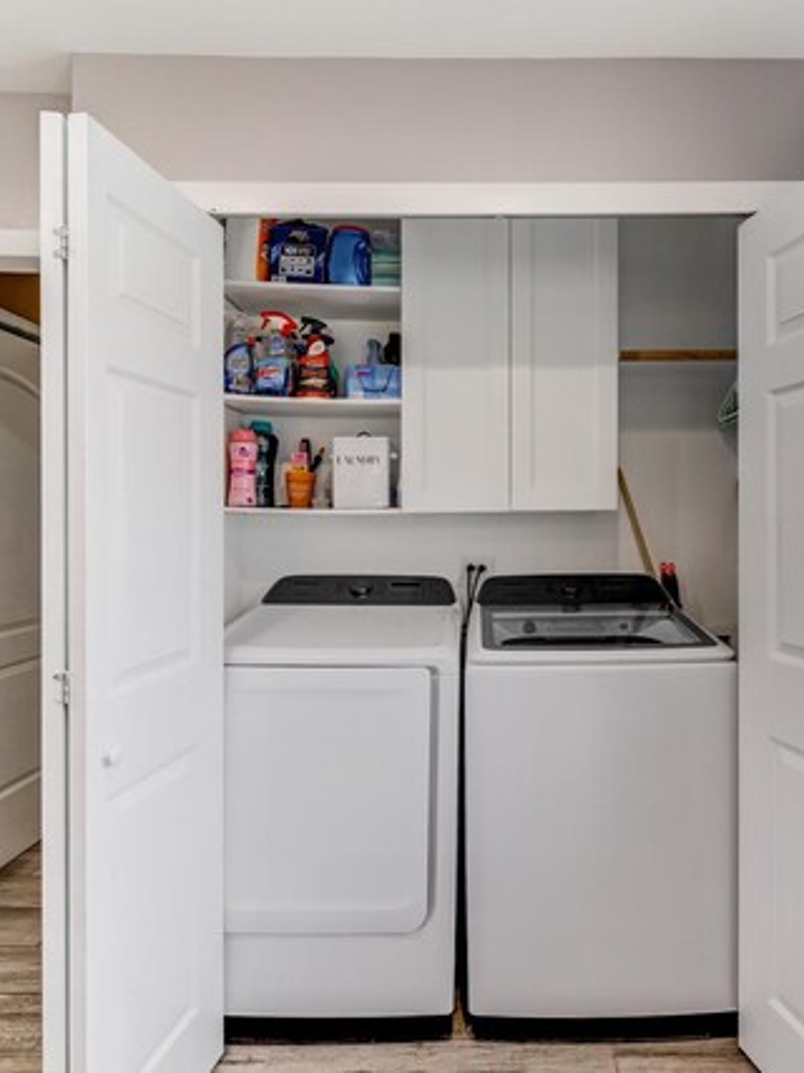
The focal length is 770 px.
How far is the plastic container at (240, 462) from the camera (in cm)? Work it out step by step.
Edge pixels: (242, 427), (242, 507)
Physical size ≈ 24.3 cm
Size in pixels = 507 − 427 = 80 px
Depth = focal length × physical size ÷ size in pixels = 770 × 24.3 ÷ 80 = 233.9 cm
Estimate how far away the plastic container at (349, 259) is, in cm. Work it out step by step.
Edge pixels: (349, 224), (349, 285)
Physical size ≈ 18.6 cm
Size in pixels = 285 − 224 = 61 px
Depth = focal length × physical size ÷ size in pixels = 770 × 18.6 ÷ 61 = 234.8 cm
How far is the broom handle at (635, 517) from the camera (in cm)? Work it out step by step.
Edge pixels: (617, 467), (655, 577)
Physical size ≈ 38.7 cm
Size in pixels = √((655 − 617)² + (577 − 467)²) = 116 px
Depth = focal length × physical size ÷ size in pixels = 770 × 38.7 ÷ 116 = 256.9 cm
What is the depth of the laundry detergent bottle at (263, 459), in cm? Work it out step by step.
Edge pixels: (263, 420), (269, 507)
Physical size ≈ 27.5 cm
Size in pixels = √((269 − 263)² + (507 − 420)²) = 87 px
Depth = focal length × physical size ÷ size in pixels = 770 × 27.5 ÷ 87 = 243.4 cm
